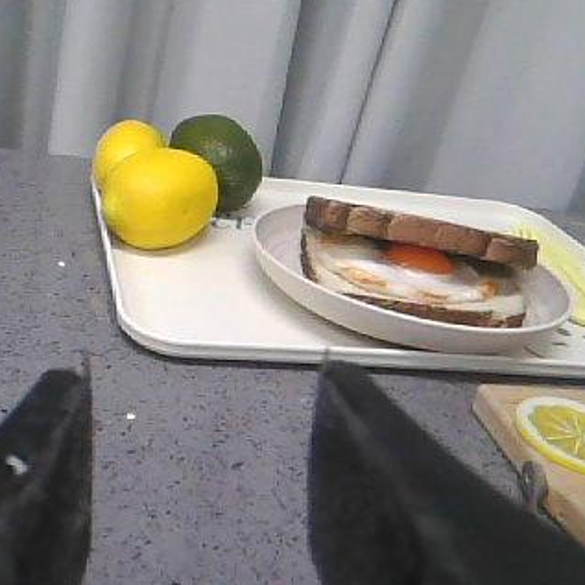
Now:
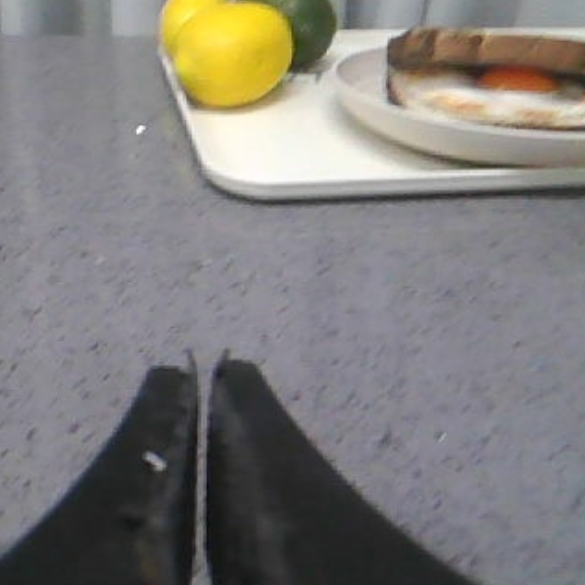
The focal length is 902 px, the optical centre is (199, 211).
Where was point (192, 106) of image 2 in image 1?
[116, 244]
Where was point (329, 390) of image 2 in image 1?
[207, 580]
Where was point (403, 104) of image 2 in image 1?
[313, 270]
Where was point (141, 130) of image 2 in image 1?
[63, 264]
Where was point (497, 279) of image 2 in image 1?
hidden
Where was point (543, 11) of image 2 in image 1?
[454, 173]
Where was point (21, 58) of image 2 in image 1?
out of view
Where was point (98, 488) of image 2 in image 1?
on the gripper
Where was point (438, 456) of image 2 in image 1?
out of view
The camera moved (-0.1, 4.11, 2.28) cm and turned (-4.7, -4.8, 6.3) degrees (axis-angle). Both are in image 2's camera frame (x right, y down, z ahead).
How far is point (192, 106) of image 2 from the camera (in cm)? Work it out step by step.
In image 1: (116, 244)
Lens distortion: small
Corrected for the turn = (116, 244) rotated by (4.7, 4.8, -6.3) degrees = (192, 175)
Shift in y = 175 - 106 = 69 px
Pixels from centre = 175 - 211 = -36 px
Depth = (focal length * move down - pixels from centre * move ahead) / shift = (902 * 4.11 - (-36) * 2.28) / 69 = (3707.22 - (-82.08)) / 69 = 3789.3 / 69 = 54.9 cm
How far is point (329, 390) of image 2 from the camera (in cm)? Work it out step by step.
In image 1: (207, 580)
Lens distortion: small
Corrected for the turn = (207, 580) rotated by (4.7, 4.8, -6.3) degrees = (317, 491)
Shift in y = 491 - 390 = 101 px
Pixels from centre = 491 - 211 = 280 px
Depth = (focal length * move down - pixels from centre * move ahead) / shift = (902 * 4.11 - 280 * 2.28) / 101 = (3707.22 - 638.4) / 101 = 3068.82 / 101 = 30.4 cm
